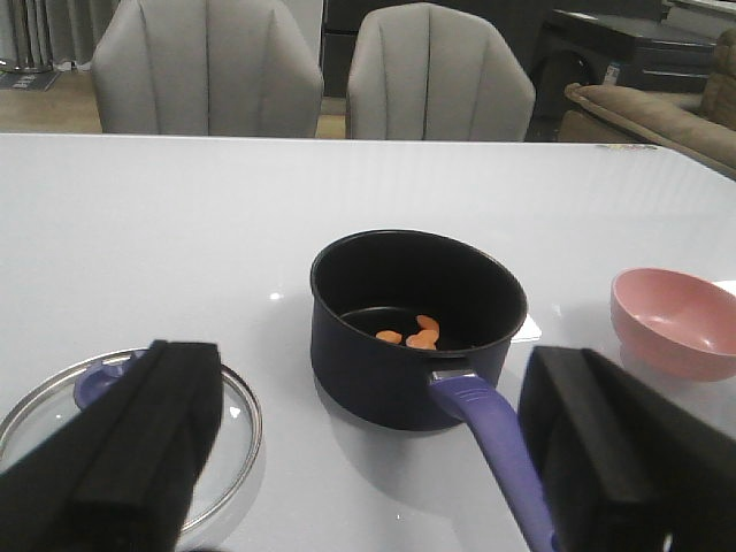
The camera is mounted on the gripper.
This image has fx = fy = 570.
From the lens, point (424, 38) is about 134 centimeters away.
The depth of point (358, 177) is 82 centimeters.
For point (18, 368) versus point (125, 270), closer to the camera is point (18, 368).
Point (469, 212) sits 77 centimeters from the camera.
